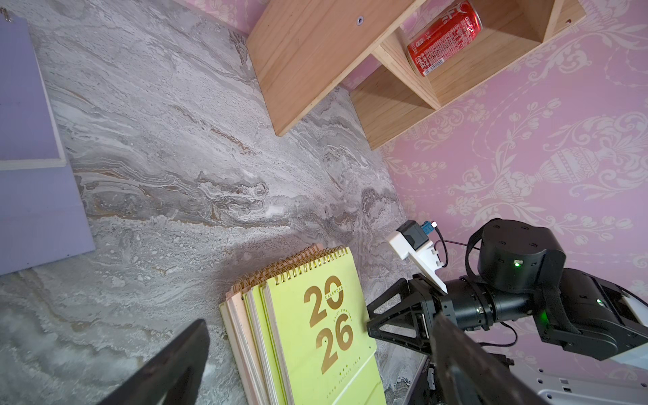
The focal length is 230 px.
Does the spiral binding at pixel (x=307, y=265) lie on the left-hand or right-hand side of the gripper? left
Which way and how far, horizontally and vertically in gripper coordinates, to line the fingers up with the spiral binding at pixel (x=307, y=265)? 1.7cm left, 9.6cm down.
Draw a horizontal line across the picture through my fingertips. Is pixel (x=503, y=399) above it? No.
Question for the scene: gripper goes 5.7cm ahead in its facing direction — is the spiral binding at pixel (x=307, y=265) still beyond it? Yes.
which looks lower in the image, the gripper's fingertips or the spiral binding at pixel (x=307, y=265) The gripper's fingertips.
